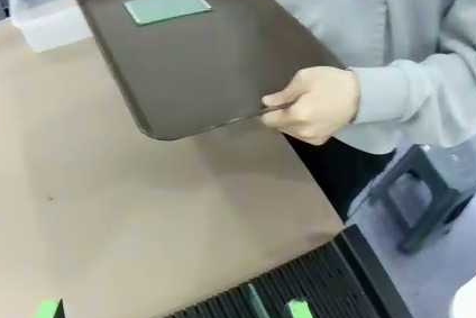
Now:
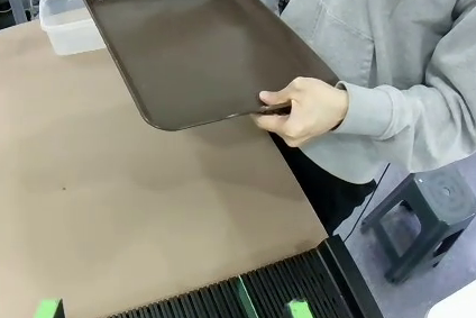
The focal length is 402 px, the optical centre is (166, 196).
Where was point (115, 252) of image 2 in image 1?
[110, 264]
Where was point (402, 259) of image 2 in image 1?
[413, 229]
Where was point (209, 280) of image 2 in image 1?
[218, 288]
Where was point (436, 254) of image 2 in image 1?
[447, 221]
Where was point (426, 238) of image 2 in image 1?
[437, 207]
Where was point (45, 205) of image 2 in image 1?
[31, 218]
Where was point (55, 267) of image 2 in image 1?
[48, 287]
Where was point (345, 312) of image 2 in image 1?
[368, 310]
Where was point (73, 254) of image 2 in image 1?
[66, 270]
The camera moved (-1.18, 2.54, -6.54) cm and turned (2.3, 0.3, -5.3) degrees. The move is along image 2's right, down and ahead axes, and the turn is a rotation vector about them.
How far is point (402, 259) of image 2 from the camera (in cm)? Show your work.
Same point in image 1: (413, 229)
Lens distortion: too large to triangulate
Depth ~ 142.4 cm
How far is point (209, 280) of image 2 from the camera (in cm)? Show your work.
Same point in image 1: (218, 288)
Lens distortion: small
Corrected for the turn = (218, 288) rotated by (-2.3, -0.3, 5.3) degrees = (207, 309)
Shift in y = 309 - 280 = 29 px
Pixels from centre = 309 - 196 = 113 px
Depth = (focal length * move down - pixels from centre * move ahead) / shift = (402 * 2.54 - 113 * (-6.54)) / 29 = (1021.08 - (-739.02)) / 29 = 1760.1 / 29 = 60.7 cm
